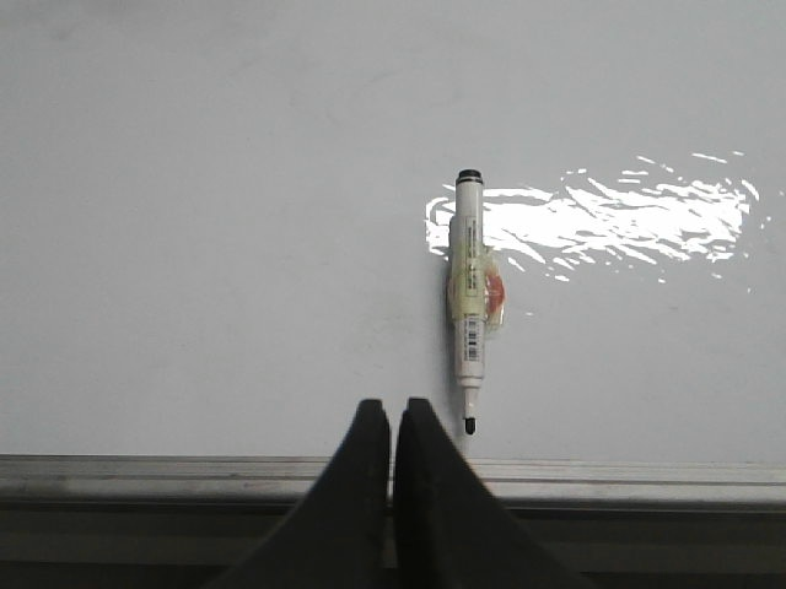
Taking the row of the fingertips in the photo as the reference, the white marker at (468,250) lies above it.
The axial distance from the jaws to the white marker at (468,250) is 19.9 centimetres.
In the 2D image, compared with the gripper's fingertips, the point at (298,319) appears higher.
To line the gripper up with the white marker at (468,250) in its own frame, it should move 4.2 centimetres right and 2.9 centimetres down.
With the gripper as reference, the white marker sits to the right.
